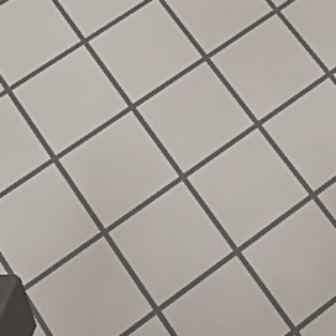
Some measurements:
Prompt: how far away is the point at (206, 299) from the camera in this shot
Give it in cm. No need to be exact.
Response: 19cm

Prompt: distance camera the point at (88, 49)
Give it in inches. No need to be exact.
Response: 9in

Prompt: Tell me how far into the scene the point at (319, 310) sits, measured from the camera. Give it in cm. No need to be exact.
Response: 19cm

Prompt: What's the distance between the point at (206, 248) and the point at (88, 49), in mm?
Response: 76mm

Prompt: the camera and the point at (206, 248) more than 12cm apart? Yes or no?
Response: Yes

